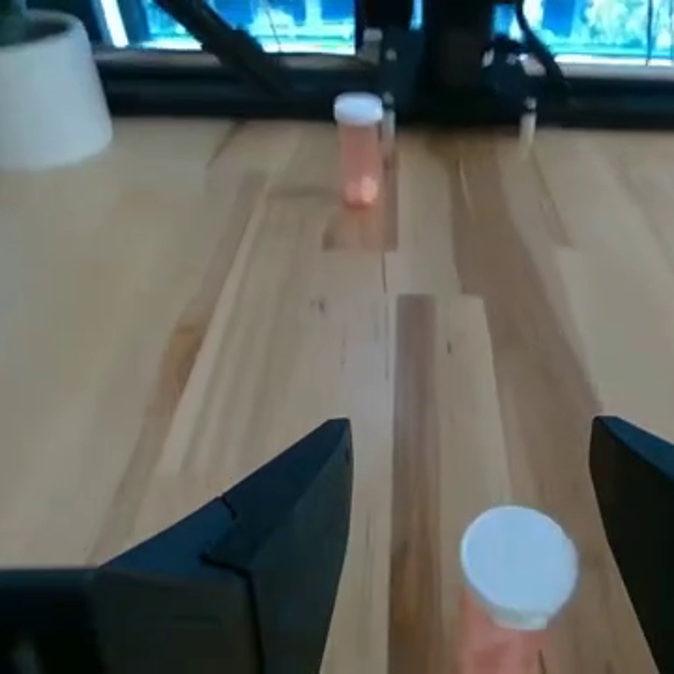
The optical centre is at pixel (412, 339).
> how far away is the potted plant from the gripper's fingertips in x, y and z? use cm and camera axes x right, y down, z forward, measuring from the fingertips.
(-25.6, -17.9, 24.3)
> Report the 3D vector pointing from the gripper's fingertips to the pink bottle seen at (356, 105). Axes: x right, y down, z forward. Units: cm.
(-4.9, -14.9, 23.3)
